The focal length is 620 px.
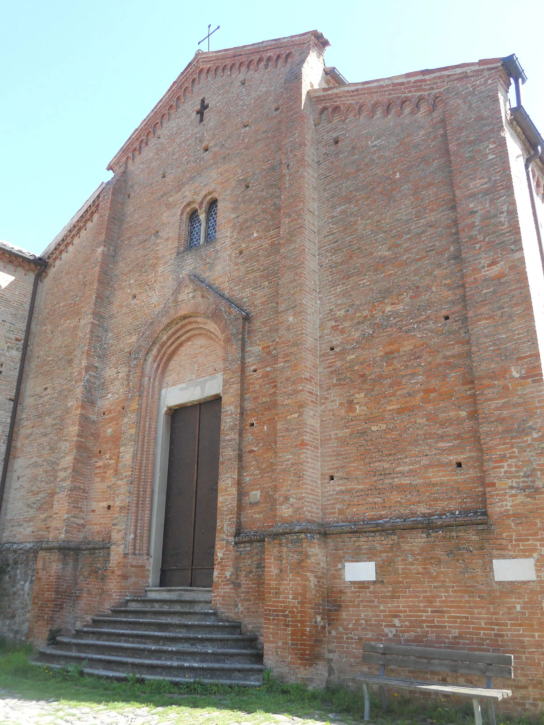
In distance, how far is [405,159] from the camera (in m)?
9.79

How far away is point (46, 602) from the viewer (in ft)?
36.7

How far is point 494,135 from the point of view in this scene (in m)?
8.77

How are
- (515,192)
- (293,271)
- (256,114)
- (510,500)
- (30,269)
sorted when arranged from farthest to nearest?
(30,269), (256,114), (293,271), (515,192), (510,500)

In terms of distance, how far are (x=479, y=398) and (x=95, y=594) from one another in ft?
24.9

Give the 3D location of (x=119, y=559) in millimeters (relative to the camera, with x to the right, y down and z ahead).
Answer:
(-2671, 3436, 10891)

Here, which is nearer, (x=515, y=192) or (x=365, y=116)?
(x=515, y=192)

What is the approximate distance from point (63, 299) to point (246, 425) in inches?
303

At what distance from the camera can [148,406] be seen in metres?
12.0

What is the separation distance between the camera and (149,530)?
36.9ft

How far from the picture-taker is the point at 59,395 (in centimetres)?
1407

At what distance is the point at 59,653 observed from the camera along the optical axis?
31.6 feet

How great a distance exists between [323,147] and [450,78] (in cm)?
242

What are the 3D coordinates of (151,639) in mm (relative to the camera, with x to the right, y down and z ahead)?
(-1725, 3967, 8950)

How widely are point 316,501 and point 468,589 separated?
92.7 inches

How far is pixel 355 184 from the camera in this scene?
10281mm

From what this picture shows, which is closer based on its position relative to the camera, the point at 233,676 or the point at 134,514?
the point at 233,676

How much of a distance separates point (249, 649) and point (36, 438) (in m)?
8.00

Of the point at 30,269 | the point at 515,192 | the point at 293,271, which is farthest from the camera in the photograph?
the point at 30,269

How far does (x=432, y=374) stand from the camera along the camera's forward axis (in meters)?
8.33

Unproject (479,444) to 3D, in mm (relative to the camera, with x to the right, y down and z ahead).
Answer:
(2534, 996, 7618)

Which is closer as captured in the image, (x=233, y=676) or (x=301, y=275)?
(x=233, y=676)

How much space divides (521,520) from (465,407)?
156 cm
